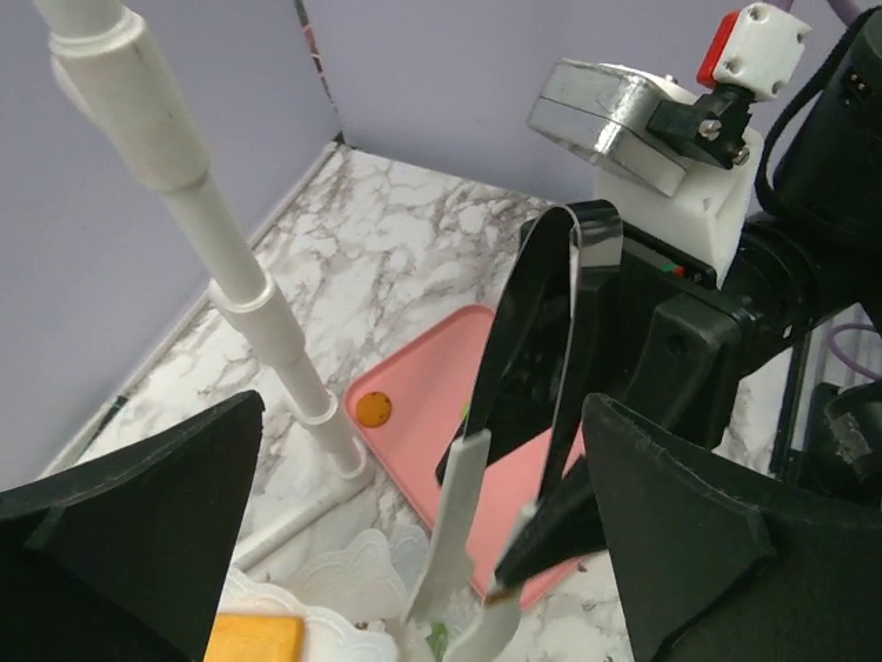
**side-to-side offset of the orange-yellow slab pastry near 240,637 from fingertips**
9.8 cm left, more or less.

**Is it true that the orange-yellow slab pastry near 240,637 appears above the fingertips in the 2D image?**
No.

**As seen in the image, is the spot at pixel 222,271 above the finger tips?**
Yes.

